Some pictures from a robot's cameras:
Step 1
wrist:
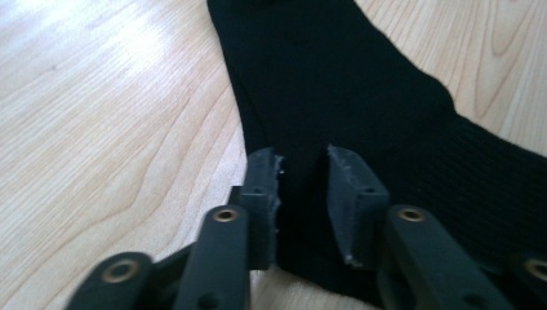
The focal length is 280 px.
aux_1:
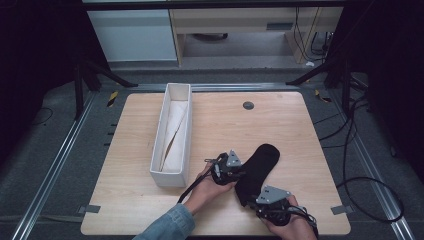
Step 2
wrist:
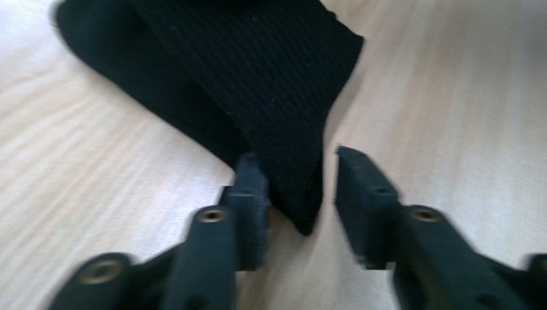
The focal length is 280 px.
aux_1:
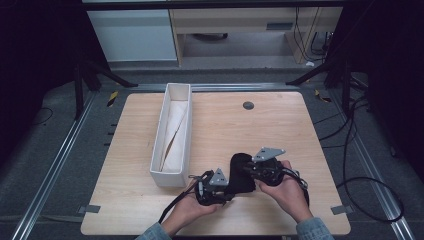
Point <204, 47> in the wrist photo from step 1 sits 6 in from the camera.
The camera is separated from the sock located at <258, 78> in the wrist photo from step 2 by 4 in.
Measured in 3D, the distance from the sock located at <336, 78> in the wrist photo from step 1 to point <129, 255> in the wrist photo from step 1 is 5 in.
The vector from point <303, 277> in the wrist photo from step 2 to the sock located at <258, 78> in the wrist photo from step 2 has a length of 3 in.
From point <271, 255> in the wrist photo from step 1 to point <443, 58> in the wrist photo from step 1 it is 6 in.
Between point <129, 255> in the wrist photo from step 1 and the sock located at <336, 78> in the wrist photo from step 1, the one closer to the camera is point <129, 255> in the wrist photo from step 1.
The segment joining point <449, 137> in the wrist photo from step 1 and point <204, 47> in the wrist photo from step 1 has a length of 5 in.
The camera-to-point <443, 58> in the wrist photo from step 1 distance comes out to 6 in.
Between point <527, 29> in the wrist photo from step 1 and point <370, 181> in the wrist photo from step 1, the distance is 7 in.
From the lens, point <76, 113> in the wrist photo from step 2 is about 5 in away.
